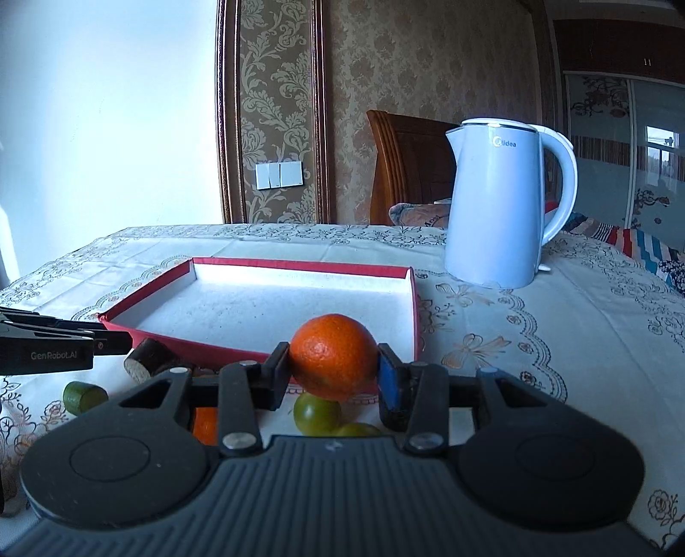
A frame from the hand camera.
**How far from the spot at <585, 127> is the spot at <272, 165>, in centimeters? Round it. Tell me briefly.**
Somewhere around 334 cm.

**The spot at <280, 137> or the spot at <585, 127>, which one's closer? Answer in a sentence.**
The spot at <280, 137> is in front.

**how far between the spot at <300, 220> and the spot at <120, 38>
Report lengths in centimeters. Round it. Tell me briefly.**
~102 cm

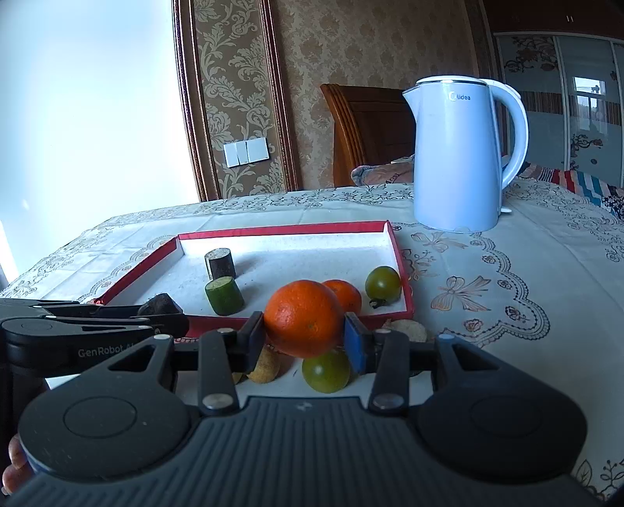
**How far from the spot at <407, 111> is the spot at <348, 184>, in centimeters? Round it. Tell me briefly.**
Somewhere around 63 cm.

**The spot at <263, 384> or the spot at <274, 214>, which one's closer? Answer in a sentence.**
The spot at <263, 384> is in front.

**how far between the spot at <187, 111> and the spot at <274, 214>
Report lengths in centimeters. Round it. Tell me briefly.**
~63 cm

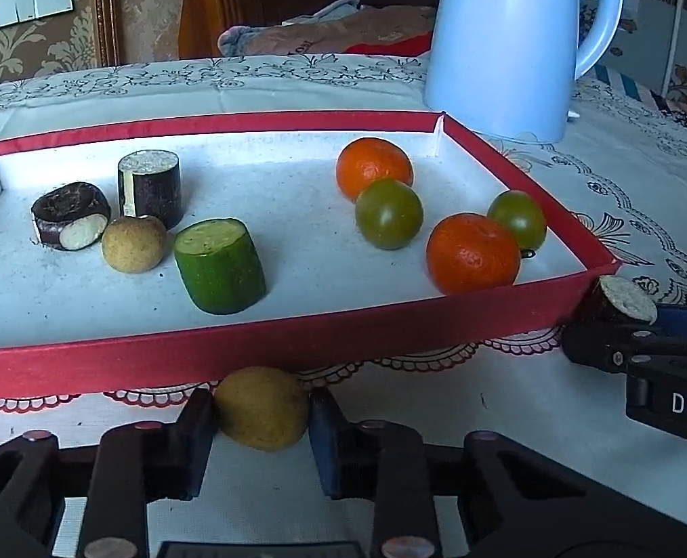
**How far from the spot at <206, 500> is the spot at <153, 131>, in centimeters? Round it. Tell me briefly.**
Somewhere around 24 cm.

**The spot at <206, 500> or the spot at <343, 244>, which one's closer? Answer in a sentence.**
The spot at <206, 500> is in front.

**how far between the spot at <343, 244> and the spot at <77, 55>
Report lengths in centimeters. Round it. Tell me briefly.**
~92 cm

